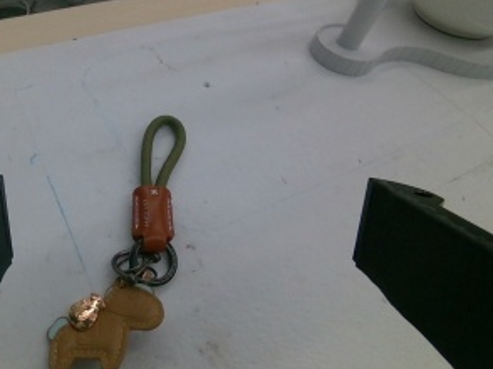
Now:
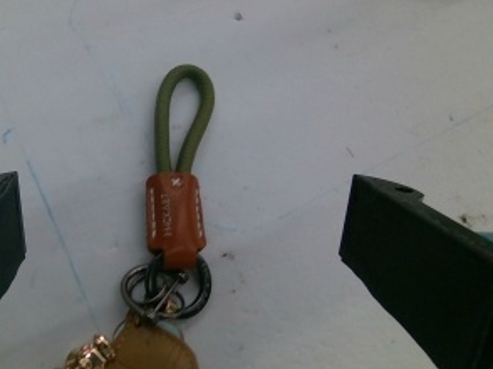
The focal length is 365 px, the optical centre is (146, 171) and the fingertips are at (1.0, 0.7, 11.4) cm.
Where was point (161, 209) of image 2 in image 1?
[142, 209]
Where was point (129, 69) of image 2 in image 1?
[125, 117]
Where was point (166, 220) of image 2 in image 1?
[146, 216]
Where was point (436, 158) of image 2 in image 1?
[348, 188]
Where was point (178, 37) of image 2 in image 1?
[161, 97]
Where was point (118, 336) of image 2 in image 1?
[108, 294]
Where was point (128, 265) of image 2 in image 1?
[117, 249]
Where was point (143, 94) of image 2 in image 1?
[134, 135]
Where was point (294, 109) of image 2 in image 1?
[244, 150]
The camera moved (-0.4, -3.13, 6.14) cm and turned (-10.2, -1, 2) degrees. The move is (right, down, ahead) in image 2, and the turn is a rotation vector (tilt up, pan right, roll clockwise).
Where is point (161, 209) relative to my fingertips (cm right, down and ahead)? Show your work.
Match in image 1: (142, 209)
Lens distortion: small
Without the rotation = (142, 209) rotated by (10.2, 1, -2) degrees = (149, 144)
Parallax in y = 144 - 209 = -65 px
Pixels from centre = 144 - 171 = -27 px
Depth = (focal length * move down - pixels from centre * move ahead) / parallax = (365 * (-3.13) - (-27) * 6.14) / (-65) = (-1142.45 - (-165.78)) / (-65) = -976.67 / (-65) = 15.0 cm
Right of the camera = (x - centre x) * depth / focal length = (161 - 146) * 15.0 / 365 = 0.6 cm
Down from the camera = (y - centre y) * depth / focal length = (209 - 171) * 15.0 / 365 = 1.6 cm
Offset = (right, down, depth) - fingertips = (0.6, 1.6, 15.0) - (1.0, 0.7, 11.4) = (-0.4, 0.9, 3.6) cm
If I closed now, would that point be between the fingertips? no
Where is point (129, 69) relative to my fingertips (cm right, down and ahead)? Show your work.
Match in image 1: (125, 117)
Lens distortion: small
Without the rotation = (125, 117) rotated by (10.2, 1, -2) degrees = (128, 49)
Parallax in y = 49 - 69 = -20 px
Pixels from centre = 49 - 171 = -122 px
Depth = (focal length * move down - pixels from centre * move ahead) / parallax = (365 * (-3.13) - (-122) * 6.14) / (-20) = (-1142.45 - (-749.08)) / (-20) = -393.37 / (-20) = 19.7 cm
Right of the camera = (x - centre x) * depth / focal length = (129 - 146) * 19.7 / 365 = -0.9 cm
Down from the camera = (y - centre y) * depth / focal length = (69 - 171) * 19.7 / 365 = -5.5 cm
Offset = (right, down, depth) - fingertips = (-0.9, -5.5, 19.7) - (1.0, 0.7, 11.4) = (-1.9, -6.2, 8.3) cm
If I closed now, would that point be between the fingertips? no
